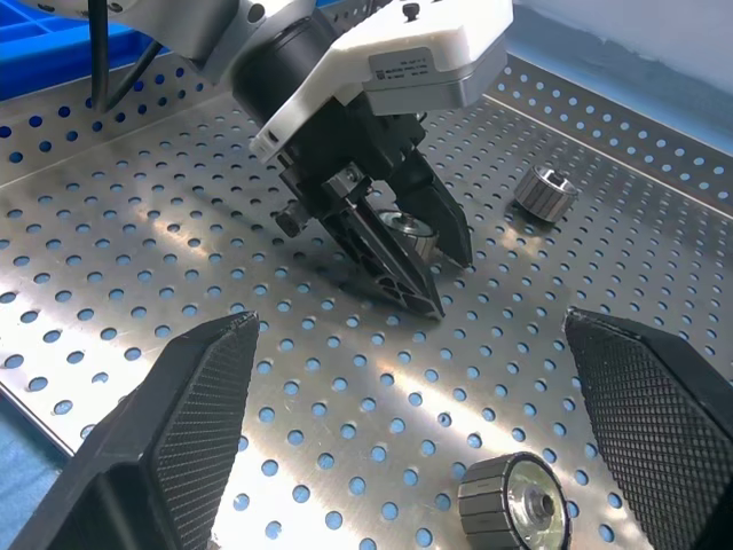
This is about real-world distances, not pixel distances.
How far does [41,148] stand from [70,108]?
0.089ft

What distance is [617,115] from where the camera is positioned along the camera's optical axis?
0.398 m

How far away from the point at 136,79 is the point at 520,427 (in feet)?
0.889

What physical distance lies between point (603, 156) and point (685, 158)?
65 mm

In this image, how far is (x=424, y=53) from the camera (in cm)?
13.9

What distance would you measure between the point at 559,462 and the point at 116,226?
0.257 metres

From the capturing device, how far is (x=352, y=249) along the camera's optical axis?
23.0 centimetres

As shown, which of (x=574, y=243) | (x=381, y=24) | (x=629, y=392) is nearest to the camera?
(x=629, y=392)

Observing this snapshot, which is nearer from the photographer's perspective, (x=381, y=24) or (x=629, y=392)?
(x=629, y=392)

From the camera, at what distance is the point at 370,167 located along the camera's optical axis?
19.5 centimetres

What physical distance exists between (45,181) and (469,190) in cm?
27.4

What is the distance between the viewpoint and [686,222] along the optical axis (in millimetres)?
378

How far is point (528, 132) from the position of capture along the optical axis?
0.419 m

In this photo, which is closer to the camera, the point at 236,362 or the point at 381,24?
the point at 236,362

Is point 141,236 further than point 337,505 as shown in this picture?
Yes

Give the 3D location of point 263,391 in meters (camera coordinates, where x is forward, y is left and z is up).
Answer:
(0.205, 0.043, -0.056)

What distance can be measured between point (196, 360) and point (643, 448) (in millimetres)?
75

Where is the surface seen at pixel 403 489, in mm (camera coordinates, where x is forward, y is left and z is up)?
(190, -20, -94)

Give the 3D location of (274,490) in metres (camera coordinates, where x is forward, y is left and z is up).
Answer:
(0.179, 0.033, -0.089)

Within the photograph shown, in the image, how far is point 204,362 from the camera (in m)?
0.073

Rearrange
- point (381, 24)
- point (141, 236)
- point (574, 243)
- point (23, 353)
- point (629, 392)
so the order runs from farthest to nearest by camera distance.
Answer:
point (574, 243) → point (141, 236) → point (23, 353) → point (381, 24) → point (629, 392)

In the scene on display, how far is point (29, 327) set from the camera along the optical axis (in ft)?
0.652

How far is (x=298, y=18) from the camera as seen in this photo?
183mm
